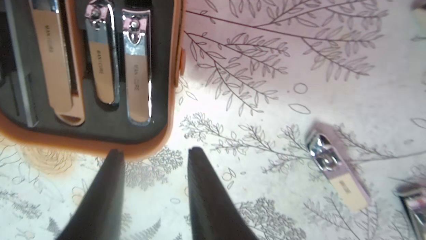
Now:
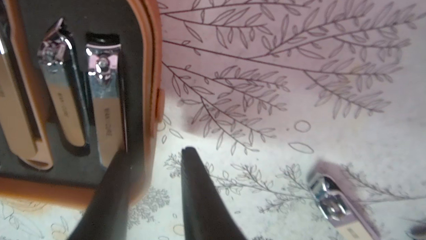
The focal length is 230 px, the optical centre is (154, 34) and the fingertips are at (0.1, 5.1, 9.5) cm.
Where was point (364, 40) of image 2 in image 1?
[351, 11]
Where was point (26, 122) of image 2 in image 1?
[67, 76]
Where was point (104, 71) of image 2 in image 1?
[135, 31]
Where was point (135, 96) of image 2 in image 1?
[161, 54]
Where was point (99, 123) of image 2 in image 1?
[128, 78]
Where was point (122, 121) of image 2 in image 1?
[148, 78]
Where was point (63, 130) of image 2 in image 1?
[96, 87]
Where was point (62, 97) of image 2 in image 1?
[100, 54]
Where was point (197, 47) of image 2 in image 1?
[213, 16]
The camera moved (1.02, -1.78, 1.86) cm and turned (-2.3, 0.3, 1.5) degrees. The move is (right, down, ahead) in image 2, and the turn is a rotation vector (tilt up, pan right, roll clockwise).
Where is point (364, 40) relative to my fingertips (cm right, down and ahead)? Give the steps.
In image 1: (351, 11)
Lens distortion: small
With the camera's turn undone = (351, 11) rotated by (2.3, -0.3, -1.5) degrees = (349, -3)
Disparity in y = -3 - 40 = -43 px
Pixels from centre = -3 - 34 = -37 px
Depth = (focal length * move down - pixels from centre * move ahead) / disparity = (230 * (-1.78) - (-37) * 1.86) / (-43) = (-409.4 - (-68.82)) / (-43) = -340.58 / (-43) = 7.9 cm
Right of the camera = (x - centre x) * depth / focal length = (364 - 154) * 7.9 / 230 = 7.2 cm
Down from the camera = (y - centre y) * depth / focal length = (40 - 34) * 7.9 / 230 = 0.2 cm
From the fingertips = (right, down, depth) - fingertips = (7.2, 0.2, 7.9) - (0.1, 5.1, 9.5) = (7.1, -4.9, -1.6) cm
Between the fingers? no
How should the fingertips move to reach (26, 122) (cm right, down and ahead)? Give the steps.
In image 1: (67, 76)
Lens distortion: small
With the camera's turn undone = (67, 76) rotated by (2.3, -0.3, -1.5) degrees = (67, 69)
Disparity in y = 69 - 122 = -53 px
Pixels from centre = 69 - 34 = 35 px
Depth = (focal length * move down - pixels from centre * move ahead) / disparity = (230 * (-1.78) - 35 * 1.86) / (-53) = (-409.4 - 65.1) / (-53) = -474.5 / (-53) = 9.0 cm
Right of the camera ≈ -5.0 cm
Down from the camera ≈ 3.2 cm
From the fingertips = (right, down, depth) - fingertips = (-5.0, 3.2, 9.0) - (0.1, 5.1, 9.5) = (-5.1, -1.9, -0.5) cm
Between the fingers? no
